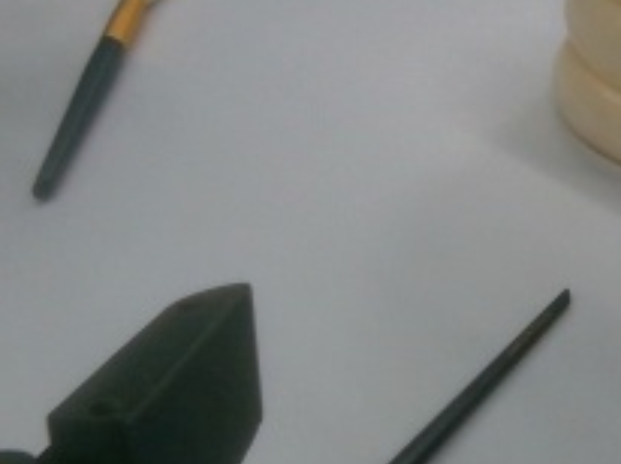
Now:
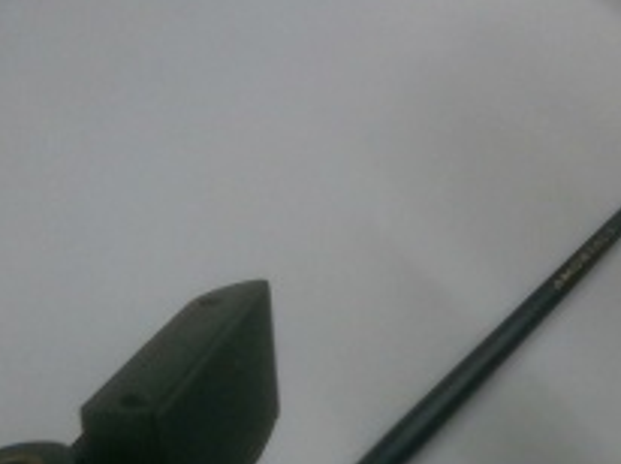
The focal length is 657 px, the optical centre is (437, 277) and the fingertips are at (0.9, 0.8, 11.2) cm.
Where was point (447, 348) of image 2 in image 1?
[430, 403]
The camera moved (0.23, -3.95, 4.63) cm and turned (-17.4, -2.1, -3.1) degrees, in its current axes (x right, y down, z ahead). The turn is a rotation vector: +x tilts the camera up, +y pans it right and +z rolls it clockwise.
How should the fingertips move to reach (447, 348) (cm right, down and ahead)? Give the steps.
In image 1: (430, 403)
Lens distortion: small
Corrected for the turn = (430, 403) rotated by (17.4, 2.1, 3.1) degrees = (453, 202)
Parallax in y = 202 - 348 = -146 px
Pixels from centre = 202 - 277 = -75 px
Depth = (focal length * move down - pixels from centre * move ahead) / parallax = (657 * (-3.95) - (-75) * 4.63) / (-146) = (-2595.15 - (-347.25)) / (-146) = -2247.9 / (-146) = 15.4 cm
Right of the camera = (x - centre x) * depth / focal length = (447 - 437) * 15.4 / 657 = 0.2 cm
Down from the camera = (y - centre y) * depth / focal length = (348 - 277) * 15.4 / 657 = 1.7 cm
From the fingertips = (right, down, depth) - fingertips = (0.2, 1.7, 15.4) - (0.9, 0.8, 11.2) = (-0.7, 0.9, 4.2) cm
Between the fingers? no
